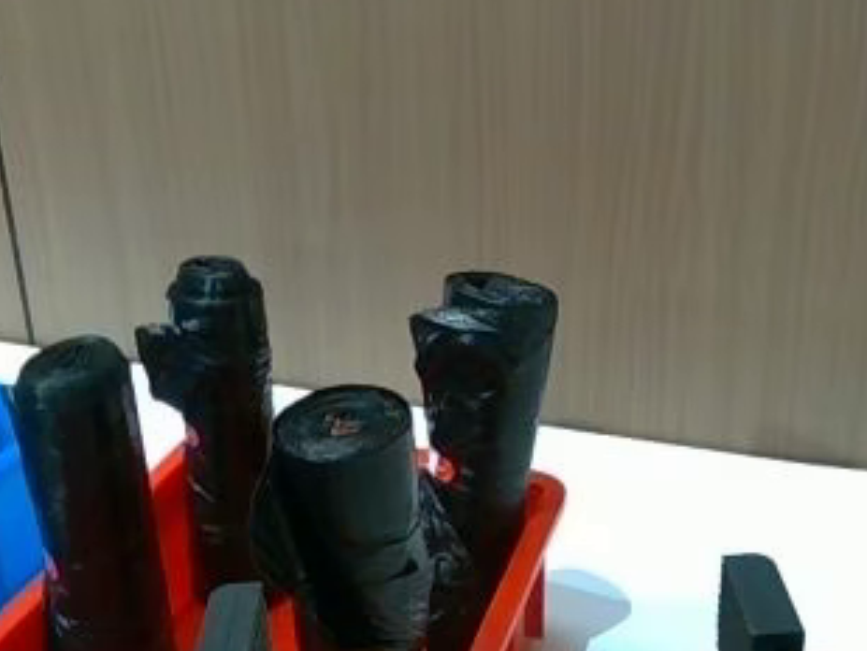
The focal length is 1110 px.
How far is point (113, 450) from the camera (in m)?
0.37
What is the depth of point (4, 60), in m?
0.68
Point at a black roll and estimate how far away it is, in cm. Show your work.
Position in the image: (110, 641)
Edge pixels: (42, 537), (153, 520)
Size in the image = sqrt((153 - 42)**2 + (537 - 520)**2) = 112 px
Real size ~ 3.7 cm
Depth = focal length * real size / size in the image = 1110 * 3.7 / 112 = 36.7 cm
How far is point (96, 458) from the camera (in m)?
0.37
